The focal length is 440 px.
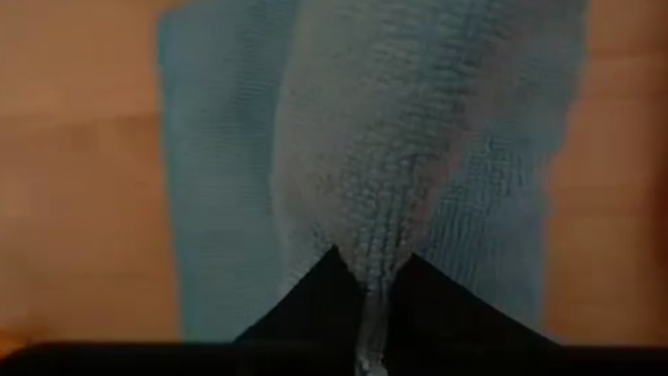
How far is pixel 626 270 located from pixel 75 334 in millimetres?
197

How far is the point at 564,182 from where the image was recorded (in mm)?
129

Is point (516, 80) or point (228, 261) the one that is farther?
point (228, 261)

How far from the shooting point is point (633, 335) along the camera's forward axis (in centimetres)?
12.6

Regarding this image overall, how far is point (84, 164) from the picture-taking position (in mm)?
171

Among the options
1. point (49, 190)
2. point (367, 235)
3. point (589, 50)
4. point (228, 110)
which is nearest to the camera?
point (367, 235)

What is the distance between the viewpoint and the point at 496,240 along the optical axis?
0.133 metres

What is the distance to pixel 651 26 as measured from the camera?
0.398 ft

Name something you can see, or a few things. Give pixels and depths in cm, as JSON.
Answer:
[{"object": "blue towel", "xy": [365, 240], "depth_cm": 9.3}]

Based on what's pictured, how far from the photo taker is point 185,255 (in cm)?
16.1

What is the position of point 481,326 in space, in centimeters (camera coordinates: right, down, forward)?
(2.1, 2.0, 6.3)

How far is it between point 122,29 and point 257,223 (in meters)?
0.090

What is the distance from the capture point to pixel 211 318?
0.160m

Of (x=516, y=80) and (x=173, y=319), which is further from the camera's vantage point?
(x=173, y=319)

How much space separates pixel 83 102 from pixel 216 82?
59 mm

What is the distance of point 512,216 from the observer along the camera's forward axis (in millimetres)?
131

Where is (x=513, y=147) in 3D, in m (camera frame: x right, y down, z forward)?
(0.053, -0.012, 0.129)

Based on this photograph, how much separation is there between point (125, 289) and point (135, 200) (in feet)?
0.115
